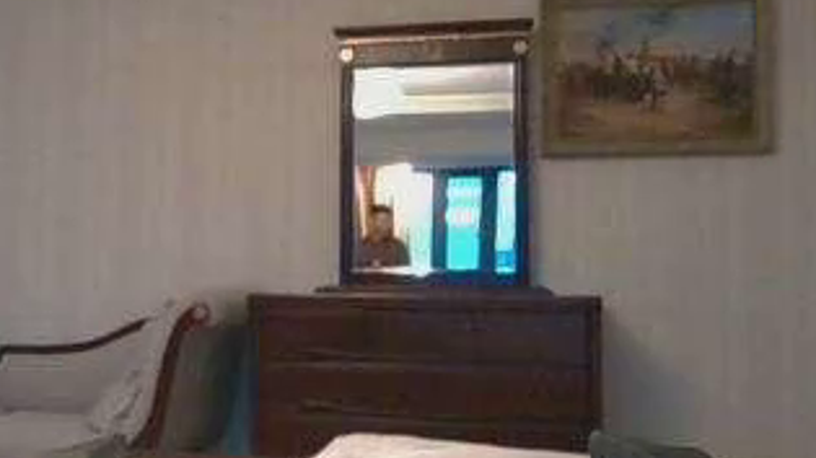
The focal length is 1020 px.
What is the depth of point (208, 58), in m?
3.981
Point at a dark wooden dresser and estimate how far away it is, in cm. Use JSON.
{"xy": [498, 368], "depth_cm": 320.0}
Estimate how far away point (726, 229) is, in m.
3.527
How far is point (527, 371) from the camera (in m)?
3.181
